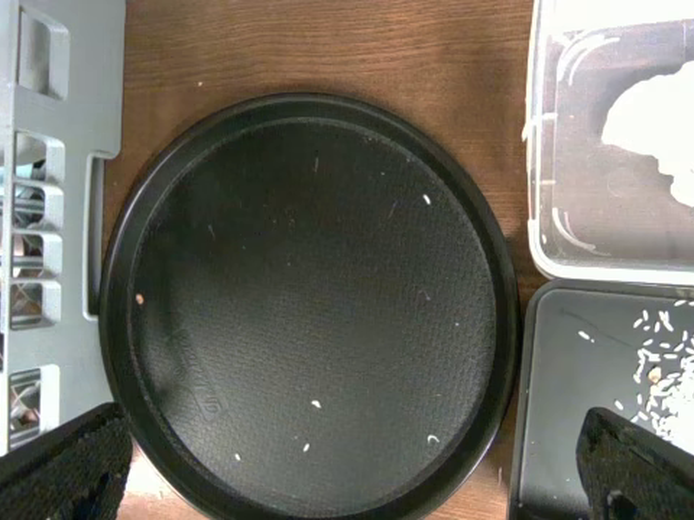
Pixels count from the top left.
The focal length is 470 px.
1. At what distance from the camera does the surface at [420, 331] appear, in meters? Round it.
about 0.36 meters
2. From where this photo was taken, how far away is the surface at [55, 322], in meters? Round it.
about 0.39 meters
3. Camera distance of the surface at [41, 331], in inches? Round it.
about 15 inches
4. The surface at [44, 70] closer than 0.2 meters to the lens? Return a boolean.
false
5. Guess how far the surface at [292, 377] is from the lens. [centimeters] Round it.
about 39 centimeters
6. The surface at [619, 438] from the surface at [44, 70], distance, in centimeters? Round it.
about 48 centimeters
